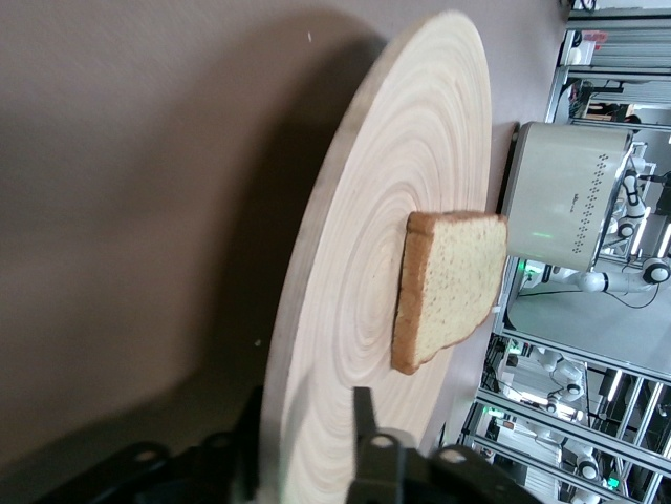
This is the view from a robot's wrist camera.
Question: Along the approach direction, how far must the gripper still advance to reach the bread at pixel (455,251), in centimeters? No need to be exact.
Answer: About 13 cm, forward only.

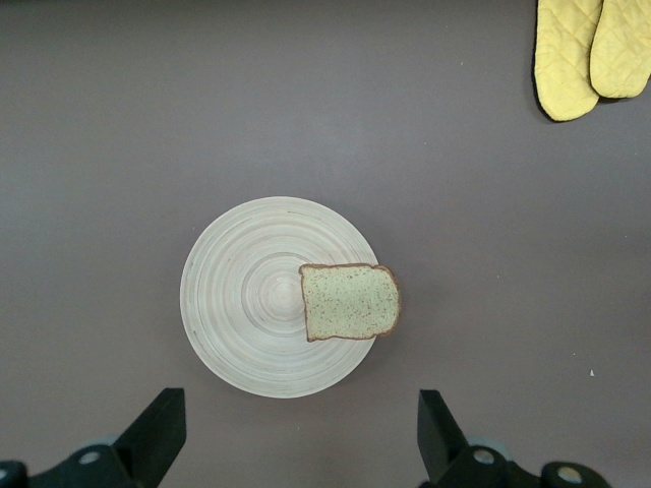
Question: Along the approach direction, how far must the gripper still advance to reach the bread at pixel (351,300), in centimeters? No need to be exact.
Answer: About 40 cm, forward only.

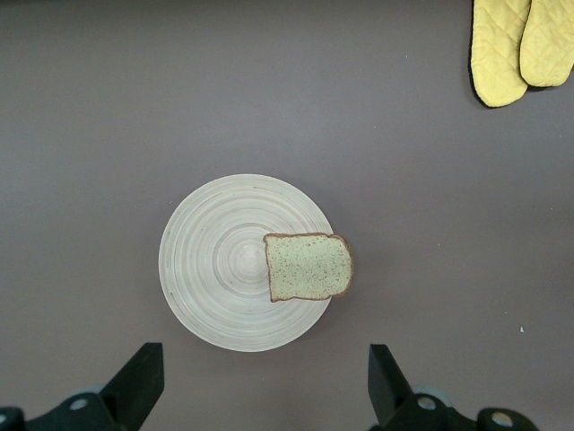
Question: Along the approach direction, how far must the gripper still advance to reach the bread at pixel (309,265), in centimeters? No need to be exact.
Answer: About 40 cm, forward only.

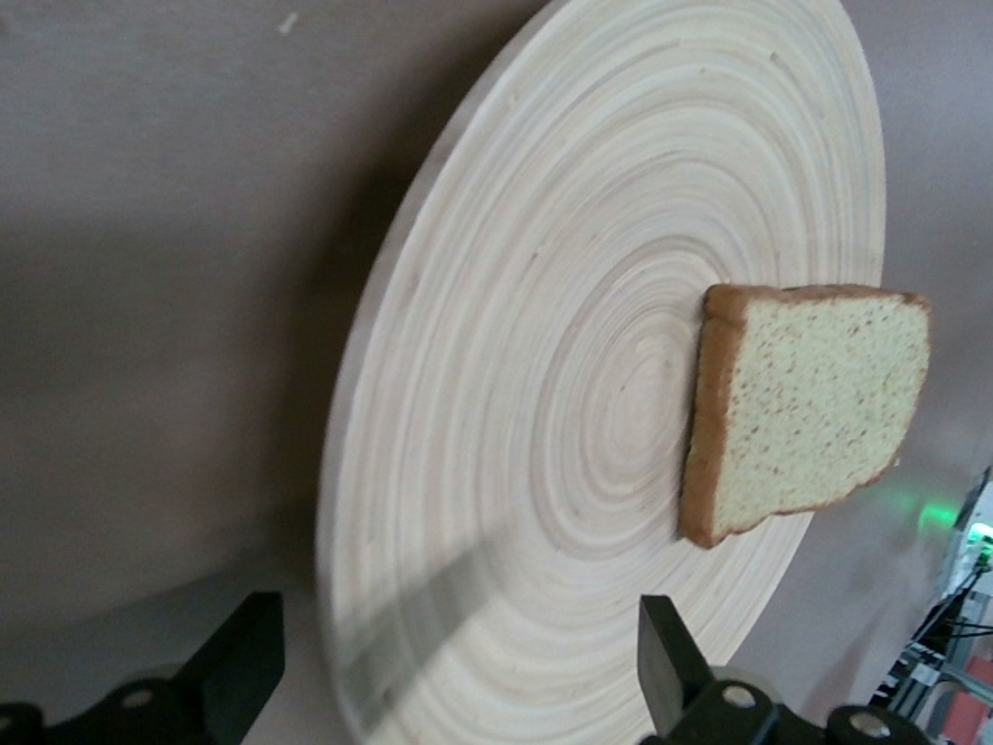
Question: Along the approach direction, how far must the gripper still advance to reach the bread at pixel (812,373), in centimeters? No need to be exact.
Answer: About 10 cm, forward only.

